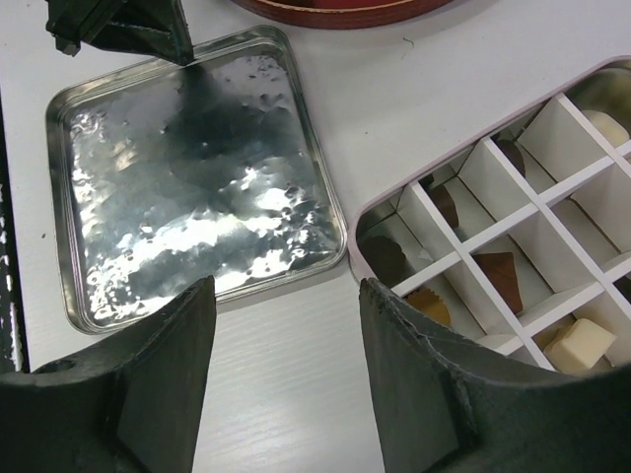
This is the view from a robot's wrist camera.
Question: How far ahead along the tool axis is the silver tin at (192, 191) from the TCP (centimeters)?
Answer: Around 12.5 centimeters

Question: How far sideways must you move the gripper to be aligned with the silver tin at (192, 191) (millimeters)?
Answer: Left 65 millimeters

